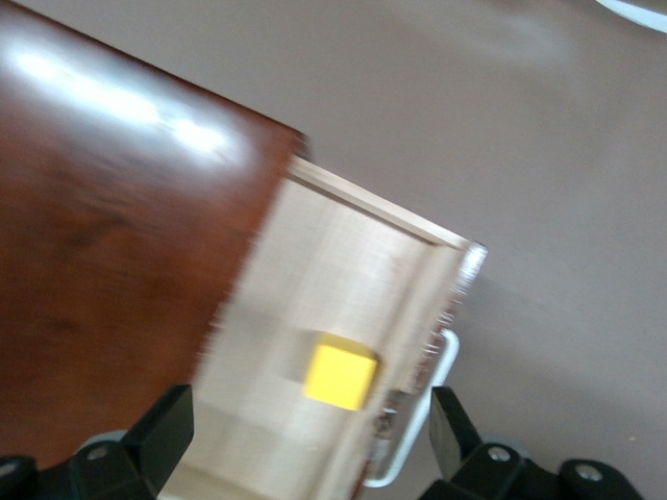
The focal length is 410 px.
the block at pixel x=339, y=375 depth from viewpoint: 34.9 centimetres
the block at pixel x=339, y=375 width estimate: 5.7 centimetres
